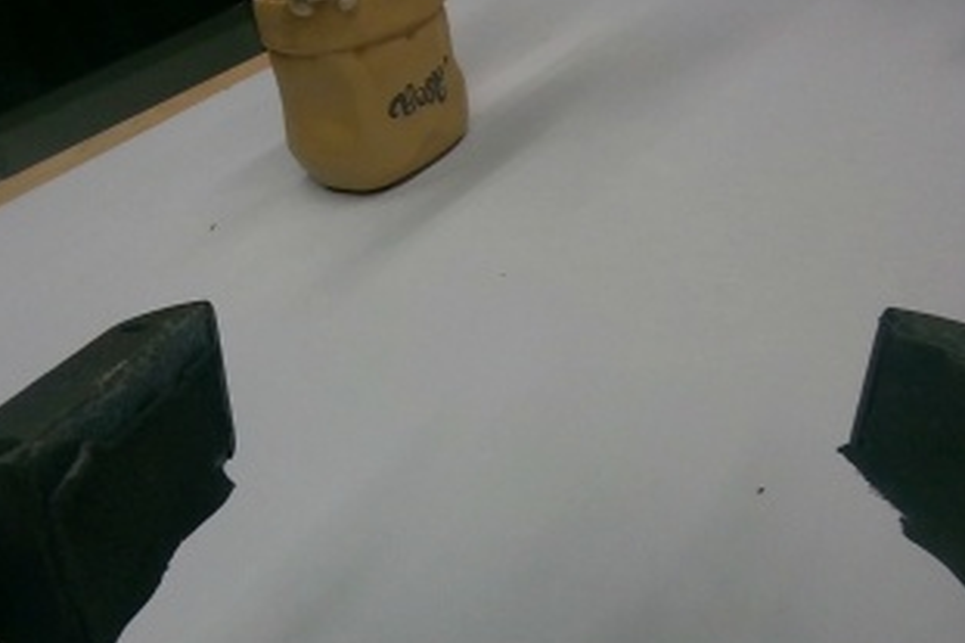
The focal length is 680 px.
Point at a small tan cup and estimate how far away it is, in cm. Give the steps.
Pixel: (370, 82)
Endpoints: (282, 97), (455, 60)
Size in pixels = sqrt((455 - 282)^2 + (97 - 60)^2) = 177 px
Real size: about 7.5 cm
Depth = focal length * real size / size in pixels = 680 * 7.5 / 177 = 28.8 cm
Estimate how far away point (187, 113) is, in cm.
41.5
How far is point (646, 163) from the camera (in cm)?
27.5
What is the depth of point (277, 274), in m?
0.262
